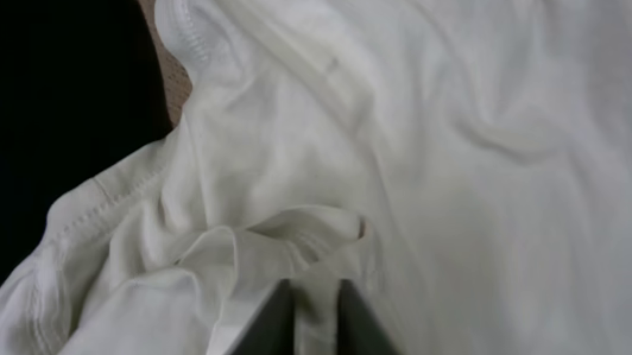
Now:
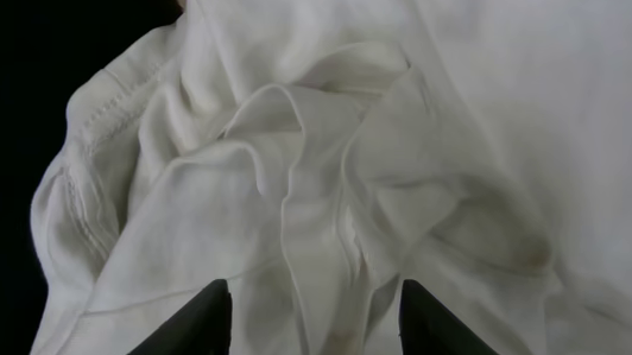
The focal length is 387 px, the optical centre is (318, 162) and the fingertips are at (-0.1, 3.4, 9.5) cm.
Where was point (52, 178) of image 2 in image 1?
[18, 279]
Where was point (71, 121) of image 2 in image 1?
[52, 225]
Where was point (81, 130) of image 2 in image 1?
[60, 234]
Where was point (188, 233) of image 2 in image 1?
[128, 349]
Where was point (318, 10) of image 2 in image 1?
[292, 153]
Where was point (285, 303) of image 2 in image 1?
out of view
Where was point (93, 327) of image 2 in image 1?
out of view
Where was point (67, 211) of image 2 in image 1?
[23, 314]
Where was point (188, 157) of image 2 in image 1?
[142, 278]
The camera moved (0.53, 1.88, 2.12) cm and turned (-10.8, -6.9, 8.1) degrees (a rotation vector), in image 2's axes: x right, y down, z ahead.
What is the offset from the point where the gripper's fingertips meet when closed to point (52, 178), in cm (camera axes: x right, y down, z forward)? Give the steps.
Match in image 1: (18, 279)
Lens distortion: small
Without the rotation = (18, 279) rotated by (10.8, 6.9, -8.1) degrees = (109, 230)
Parallax in x = 109 - 52 = 57 px
Pixels from centre = 109 - 318 = -209 px
Depth = (focal length × move right - pixels from centre × move ahead) / parallax = (387 × 0.53 - (-209) × 2.12) / 57 = (205.11 - (-443.08)) / 57 = 648.19 / 57 = 11.4 cm
Right of the camera = (x - centre x) × depth / focal length = (52 - 318) × 11.4 / 387 = -7.8 cm
Down from the camera = (y - centre y) × depth / focal length = (178 - 162) × 11.4 / 387 = 0.5 cm
Offset = (right, down, depth) - fingertips = (-7.8, 0.5, 11.4) - (-0.1, 3.4, 9.5) = (-7.7, -2.9, 1.9) cm
If I closed now, would that point be between the fingertips? no
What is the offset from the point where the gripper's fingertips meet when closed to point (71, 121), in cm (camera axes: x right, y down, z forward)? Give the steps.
Match in image 1: (52, 225)
Lens distortion: small
Without the rotation = (52, 225) rotated by (10.8, 6.9, -8.1) degrees = (125, 180)
Parallax in y = 180 - 121 = 59 px
Pixels from centre = 180 - 162 = 18 px
Depth = (focal length × move down - pixels from centre × move ahead) / parallax = (387 × 1.88 - 18 × 2.12) / 59 = (727.56 - 38.16) / 59 = 689.4 / 59 = 11.7 cm
Right of the camera = (x - centre x) × depth / focal length = (71 - 318) × 11.7 / 387 = -7.5 cm
Down from the camera = (y - centre y) × depth / focal length = (121 - 162) × 11.7 / 387 = -1.2 cm
Offset = (right, down, depth) - fingertips = (-7.5, -1.2, 11.7) - (-0.1, 3.4, 9.5) = (-7.4, -4.6, 2.2) cm
If I closed now, would that point be between the fingertips? no
